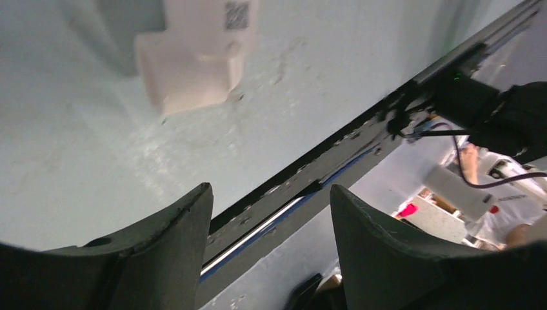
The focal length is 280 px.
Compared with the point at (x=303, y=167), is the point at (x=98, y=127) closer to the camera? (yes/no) yes
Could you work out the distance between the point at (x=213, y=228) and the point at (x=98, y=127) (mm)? 140 millimeters
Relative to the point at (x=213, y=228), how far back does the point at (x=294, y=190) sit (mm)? 57 millimeters
